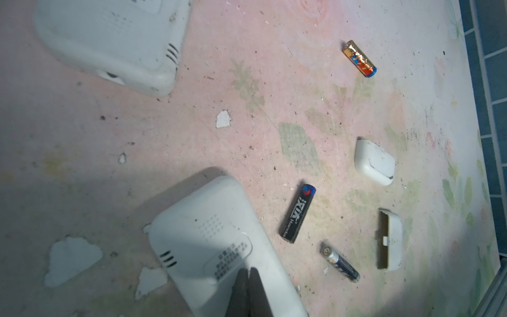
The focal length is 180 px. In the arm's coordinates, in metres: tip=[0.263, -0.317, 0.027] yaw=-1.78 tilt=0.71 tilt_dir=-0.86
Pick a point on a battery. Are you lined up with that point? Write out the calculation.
Battery: at (351, 50)
Where the gripper would land if lowered vertically: (241, 272)
Error right in the image ≈ 0.122 m
Error up in the image ≈ 0.167 m
Image right, in the arm's axes = (cos(yaw), sin(yaw)) = (cos(-1.78), sin(-1.78)) = (-0.208, -0.978)
Image up, in the arm's axes = (-sin(yaw), cos(yaw)) = (0.978, -0.208)
Move = error right × image right + error up × image up = 0.122 × (-0.208, -0.978) + 0.167 × (0.978, -0.208) = (0.138, -0.154) m
Target = tip + move = (0.263, -0.317) + (0.138, -0.154) = (0.401, -0.471) m
Distance to move = √(0.138² + (-0.154)²) = 0.207 m
Lined up (within 0.02 m)? 0.207 ≥ 0.02, so no
